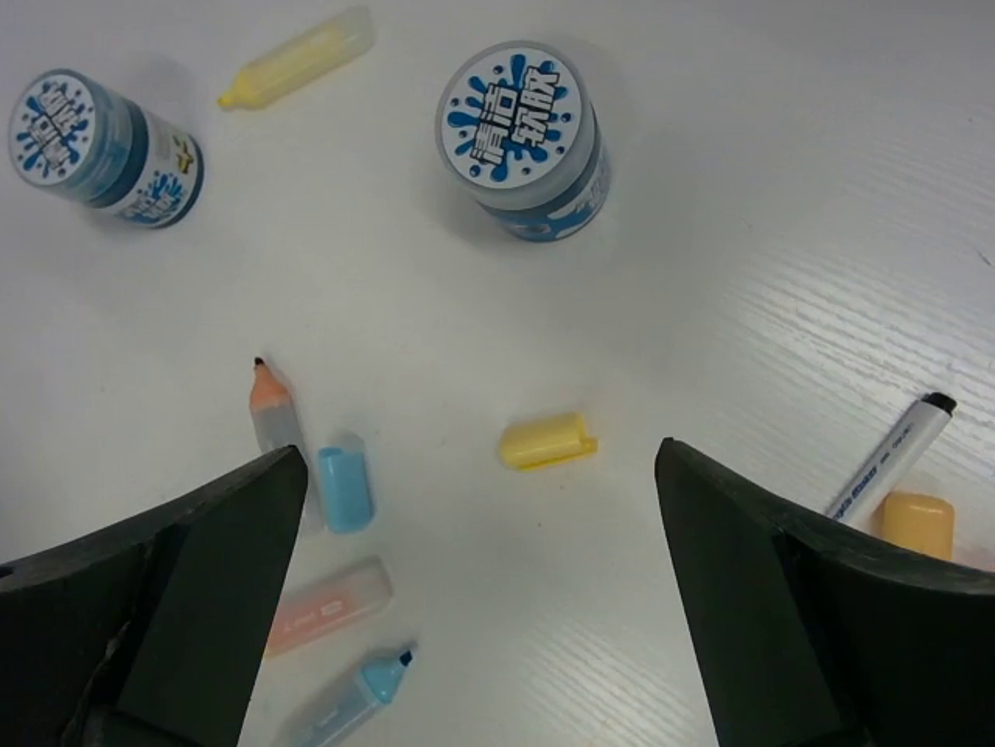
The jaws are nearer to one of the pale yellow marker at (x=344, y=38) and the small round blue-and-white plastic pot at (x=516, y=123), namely the small round blue-and-white plastic pot.
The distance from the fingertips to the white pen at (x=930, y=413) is 21 cm.
